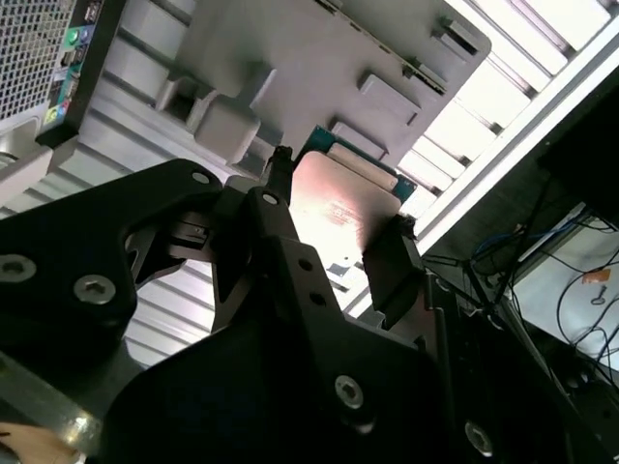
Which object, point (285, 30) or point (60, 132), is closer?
point (285, 30)

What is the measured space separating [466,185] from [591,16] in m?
0.16

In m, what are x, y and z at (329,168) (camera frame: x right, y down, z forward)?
(0.008, -0.022, 0.136)

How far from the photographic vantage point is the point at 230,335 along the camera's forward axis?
0.07 meters

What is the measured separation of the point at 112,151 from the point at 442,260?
4.058 feet

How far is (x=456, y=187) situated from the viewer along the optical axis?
388 millimetres

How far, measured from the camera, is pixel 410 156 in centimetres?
37.2

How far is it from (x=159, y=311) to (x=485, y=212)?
122.2 cm

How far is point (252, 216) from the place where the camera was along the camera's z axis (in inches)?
3.96

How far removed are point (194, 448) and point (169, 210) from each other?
5.7 centimetres

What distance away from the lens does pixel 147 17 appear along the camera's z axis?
1.024 feet

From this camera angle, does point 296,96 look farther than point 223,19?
Yes

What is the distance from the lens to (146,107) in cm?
35.2

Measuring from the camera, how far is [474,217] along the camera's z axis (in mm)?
1391

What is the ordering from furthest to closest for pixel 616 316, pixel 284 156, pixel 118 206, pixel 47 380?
1. pixel 616 316
2. pixel 284 156
3. pixel 118 206
4. pixel 47 380

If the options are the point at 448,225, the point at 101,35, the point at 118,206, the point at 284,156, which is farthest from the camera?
the point at 448,225

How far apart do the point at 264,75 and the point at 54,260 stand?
10.29 inches

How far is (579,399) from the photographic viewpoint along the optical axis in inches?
69.71

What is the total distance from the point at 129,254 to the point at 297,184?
6.8 cm

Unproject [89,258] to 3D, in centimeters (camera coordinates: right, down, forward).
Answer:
(-3.9, 0.5, 6.9)

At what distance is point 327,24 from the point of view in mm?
306

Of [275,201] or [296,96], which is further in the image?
[296,96]

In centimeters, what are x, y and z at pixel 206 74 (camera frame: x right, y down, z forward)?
(-8.7, -13.4, 33.0)
